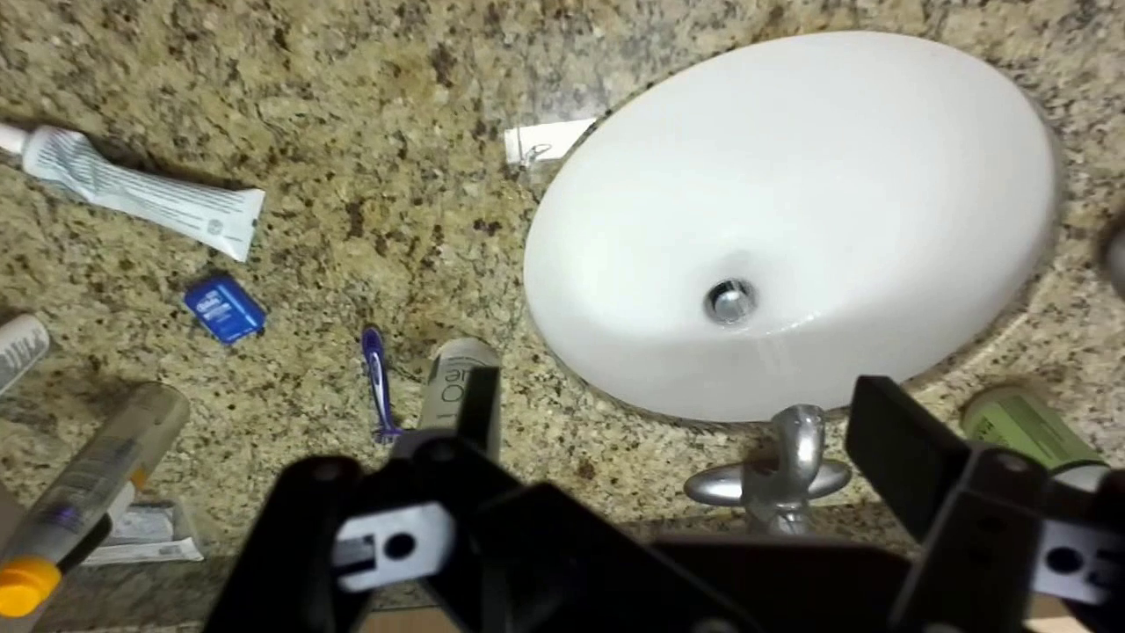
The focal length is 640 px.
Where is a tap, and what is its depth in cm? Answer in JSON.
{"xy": [771, 484], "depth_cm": 56.9}
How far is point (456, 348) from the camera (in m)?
0.526
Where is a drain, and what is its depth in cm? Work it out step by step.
Position in the image: (728, 301)
Endpoints: (704, 301), (755, 301)
Apparent span = 755 - 704 = 51 px
Actual span ~ 4.5 cm
Distance from the camera = focal length * actual span / apparent span = 640 * 4.5 / 51 = 56.5 cm
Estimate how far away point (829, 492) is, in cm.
62.8
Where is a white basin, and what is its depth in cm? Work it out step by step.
Position in the image: (830, 170)
Endpoints: (539, 329), (1041, 122)
Apparent span = sqrt((1041 - 539)**2 + (329 - 122)**2) = 543 px
Actual span ~ 40.1 cm
Distance from the camera = focal length * actual span / apparent span = 640 * 40.1 / 543 = 47.3 cm
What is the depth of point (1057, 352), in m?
0.563
